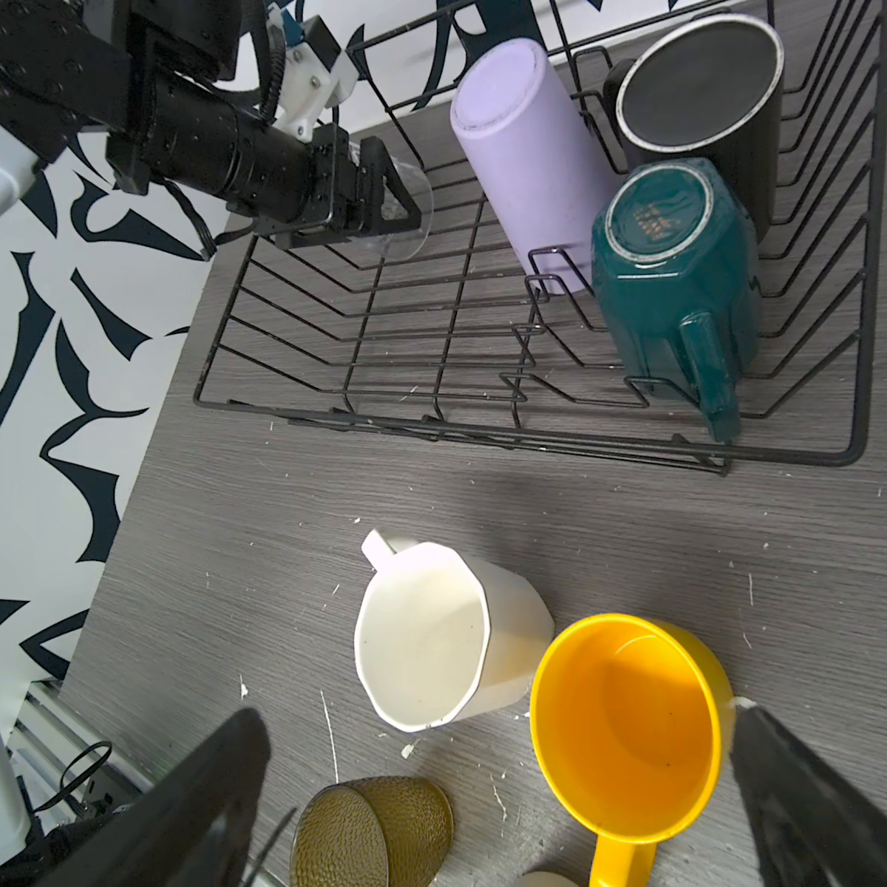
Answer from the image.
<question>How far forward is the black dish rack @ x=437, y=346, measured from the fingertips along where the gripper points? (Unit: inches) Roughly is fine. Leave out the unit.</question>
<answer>15</answer>
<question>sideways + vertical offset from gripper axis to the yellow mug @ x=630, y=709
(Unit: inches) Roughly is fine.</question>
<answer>right: 3 and down: 7</answer>
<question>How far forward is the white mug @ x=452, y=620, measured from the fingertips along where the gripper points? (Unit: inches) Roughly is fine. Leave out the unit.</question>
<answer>7</answer>
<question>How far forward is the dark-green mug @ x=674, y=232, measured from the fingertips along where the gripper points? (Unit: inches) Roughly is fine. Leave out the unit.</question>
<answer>7</answer>
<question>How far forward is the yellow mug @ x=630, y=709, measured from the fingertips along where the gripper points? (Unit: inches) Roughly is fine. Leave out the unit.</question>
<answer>5</answer>
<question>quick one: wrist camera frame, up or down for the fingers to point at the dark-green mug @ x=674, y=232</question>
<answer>up</answer>
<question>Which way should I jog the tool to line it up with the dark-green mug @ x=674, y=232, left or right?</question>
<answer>right</answer>
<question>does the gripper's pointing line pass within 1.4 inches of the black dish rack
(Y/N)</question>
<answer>N</answer>
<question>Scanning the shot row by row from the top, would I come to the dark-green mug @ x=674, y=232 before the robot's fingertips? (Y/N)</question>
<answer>Y</answer>
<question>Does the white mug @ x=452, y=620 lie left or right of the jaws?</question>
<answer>left</answer>
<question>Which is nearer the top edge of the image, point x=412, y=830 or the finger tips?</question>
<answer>the finger tips</answer>
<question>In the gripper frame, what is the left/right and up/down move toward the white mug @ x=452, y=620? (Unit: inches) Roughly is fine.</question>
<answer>left: 1 and down: 6</answer>
